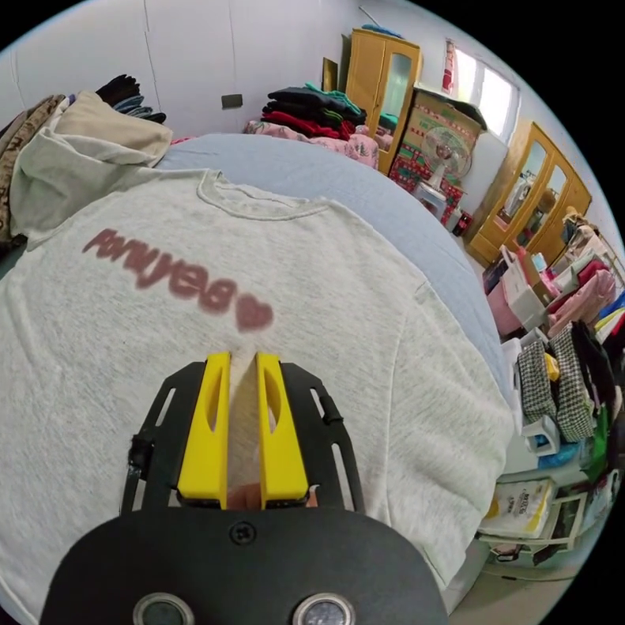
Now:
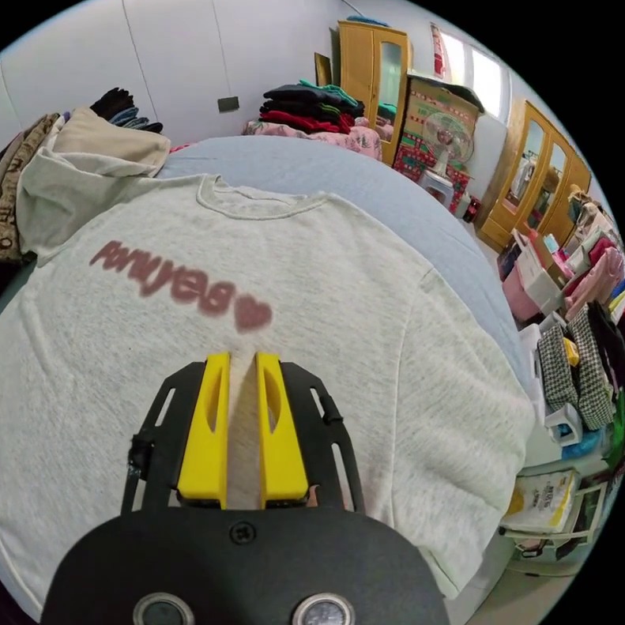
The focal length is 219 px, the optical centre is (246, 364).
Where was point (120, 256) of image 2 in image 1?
[115, 245]
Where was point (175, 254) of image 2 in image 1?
[173, 247]
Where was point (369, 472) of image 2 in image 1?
[366, 473]
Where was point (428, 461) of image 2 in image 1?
[418, 463]
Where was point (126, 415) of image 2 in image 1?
[118, 412]
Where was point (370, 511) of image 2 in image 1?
[369, 510]
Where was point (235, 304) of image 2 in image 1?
[236, 303]
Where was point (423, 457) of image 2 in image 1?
[414, 459]
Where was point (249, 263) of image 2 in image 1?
[250, 263]
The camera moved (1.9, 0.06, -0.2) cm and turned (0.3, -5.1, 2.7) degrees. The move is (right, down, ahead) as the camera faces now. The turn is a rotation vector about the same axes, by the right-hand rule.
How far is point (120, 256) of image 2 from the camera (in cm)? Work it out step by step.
Match in image 1: (115, 245)
Lens distortion: too large to triangulate
Depth by eye ≈ 30.9 cm
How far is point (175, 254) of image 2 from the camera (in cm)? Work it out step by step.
Match in image 1: (173, 247)
Lens distortion: too large to triangulate
Depth by eye ≈ 28.8 cm
